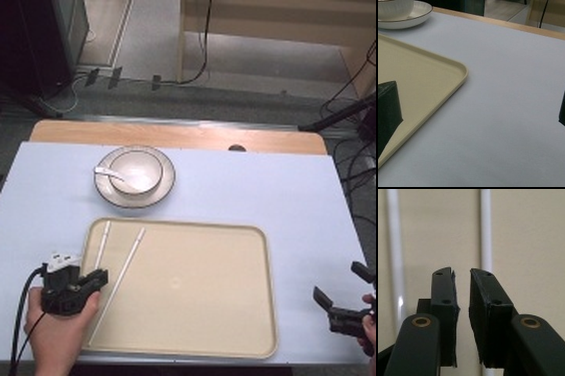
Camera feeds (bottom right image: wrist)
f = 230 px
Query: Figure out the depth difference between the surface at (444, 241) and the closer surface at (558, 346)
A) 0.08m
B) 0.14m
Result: A
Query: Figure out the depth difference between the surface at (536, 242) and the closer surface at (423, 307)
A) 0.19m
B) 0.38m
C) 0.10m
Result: C
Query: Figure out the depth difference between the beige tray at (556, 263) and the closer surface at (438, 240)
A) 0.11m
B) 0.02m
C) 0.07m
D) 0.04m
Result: D
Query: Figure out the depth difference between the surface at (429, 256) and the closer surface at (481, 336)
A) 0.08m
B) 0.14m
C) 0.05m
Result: C
